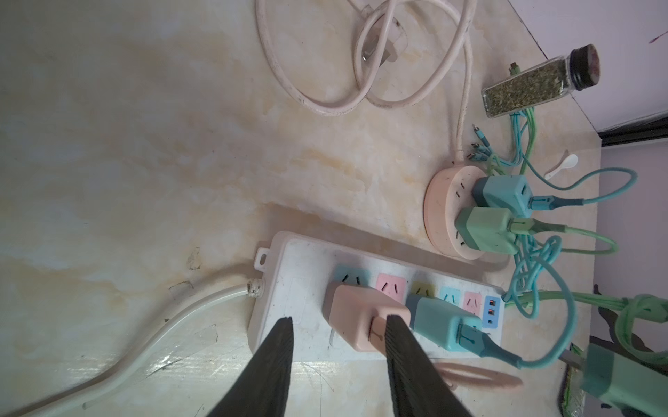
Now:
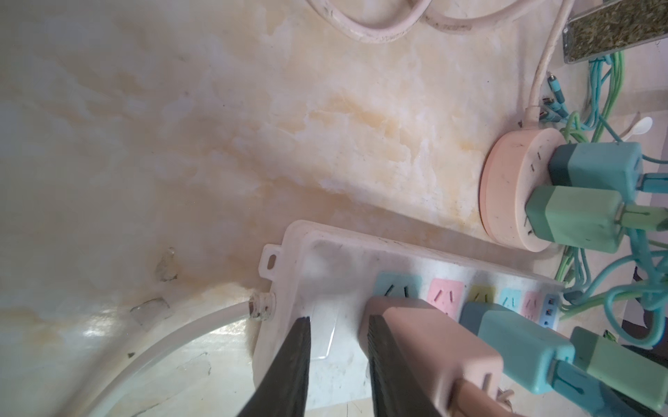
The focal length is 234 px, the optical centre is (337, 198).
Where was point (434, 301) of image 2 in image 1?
[382, 290]
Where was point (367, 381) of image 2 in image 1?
[331, 346]
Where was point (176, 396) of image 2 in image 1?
[193, 355]
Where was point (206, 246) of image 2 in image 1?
[219, 247]
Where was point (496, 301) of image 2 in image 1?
[437, 296]
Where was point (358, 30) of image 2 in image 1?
[321, 109]
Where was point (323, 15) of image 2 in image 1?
[298, 102]
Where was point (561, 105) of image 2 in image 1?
[487, 148]
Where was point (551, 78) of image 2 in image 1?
[476, 129]
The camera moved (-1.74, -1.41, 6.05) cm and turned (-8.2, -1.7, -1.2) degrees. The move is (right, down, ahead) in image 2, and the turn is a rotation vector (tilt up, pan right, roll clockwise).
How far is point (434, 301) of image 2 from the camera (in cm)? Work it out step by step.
Same point in image 1: (382, 290)
Lens distortion: small
Without the rotation = (382, 290) rotated by (8.2, 1.7, 1.2) degrees = (386, 255)
Shift in x = 386 - 434 = -48 px
Pixels from centre = 386 - 337 = 49 px
Depth = (focal length * move right - pixels from centre * move ahead) / shift = (234 * (-1.74) - 49 * 6.05) / (-48) = (-407.16 - 296.45) / (-48) = -703.61 / (-48) = 14.7 cm
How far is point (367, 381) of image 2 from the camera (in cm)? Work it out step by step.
Same point in image 1: (331, 346)
Lens distortion: small, but non-square pixels can throw off triangulation
Estimated depth: about 12.4 cm
